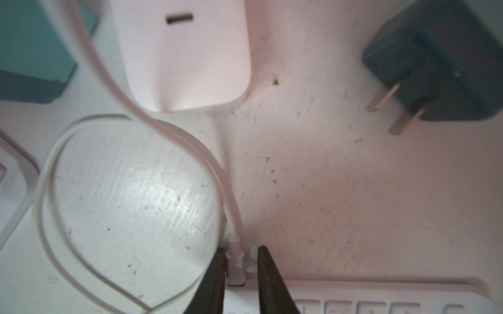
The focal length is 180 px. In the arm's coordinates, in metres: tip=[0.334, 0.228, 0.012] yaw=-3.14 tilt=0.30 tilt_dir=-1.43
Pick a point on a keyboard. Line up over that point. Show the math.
Keyboard: pixel (318, 297)
Where the gripper would land: (244, 256)
Error right in the image ≈ 0.041 m
Error up in the image ≈ -0.020 m
Image right, in the arm's axes = (cos(yaw), sin(yaw)) = (cos(-3.14), sin(-3.14)) = (-1.000, -0.002)
Image up, in the arm's axes = (-sin(yaw), cos(yaw)) = (0.002, -1.000)
Move = error right * image right + error up * image up = 0.041 * (-1.000, -0.002) + (-0.020) * (0.002, -1.000) = (-0.041, 0.020) m
Target = tip + move = (0.334, 0.228) + (-0.041, 0.020) = (0.293, 0.248) m
Distance to move = sqrt((-0.041)^2 + 0.020^2) = 0.046 m
Lined up before the move (within 0.02 m)? 0.046 >= 0.02, so no
